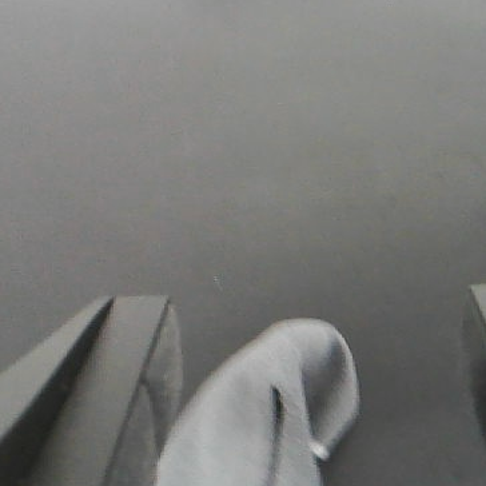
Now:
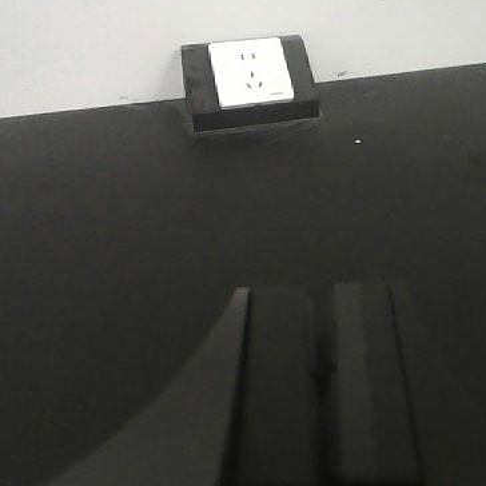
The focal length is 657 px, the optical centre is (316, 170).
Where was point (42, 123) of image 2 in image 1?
out of view
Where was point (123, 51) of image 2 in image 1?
out of view
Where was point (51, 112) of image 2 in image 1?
out of view
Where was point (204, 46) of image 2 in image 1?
out of view
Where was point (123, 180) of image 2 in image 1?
[107, 24]
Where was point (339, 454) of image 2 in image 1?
on the gripper
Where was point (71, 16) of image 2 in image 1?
out of view
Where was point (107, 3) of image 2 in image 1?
out of view
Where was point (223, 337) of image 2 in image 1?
on the gripper
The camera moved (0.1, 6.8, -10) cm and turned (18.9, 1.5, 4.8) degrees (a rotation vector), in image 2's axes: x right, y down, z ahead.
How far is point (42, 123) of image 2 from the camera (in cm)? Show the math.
In image 1: out of view, so can't triangulate
Estimated depth ≈ 75.3 cm
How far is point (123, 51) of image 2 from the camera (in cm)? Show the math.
In image 1: out of view, so can't triangulate
Estimated depth ≈ 76.2 cm
